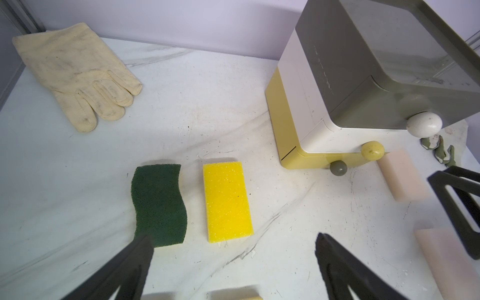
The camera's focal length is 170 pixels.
**Question:** Quick one: lateral offset from the jaws to the green-topped sponge at pixel (x=159, y=205)? No need to be exact.
**Answer:** 11cm left.

**Question:** Euclidean distance, fingertips → the yellow sponge at pixel (x=227, y=201)? No need to be exact.
**Answer:** 18cm.

**Question:** How far is the green-topped sponge at pixel (x=159, y=205) in front of your fingers, counting only the direction they point? No need to be exact.
**Answer:** 12cm.

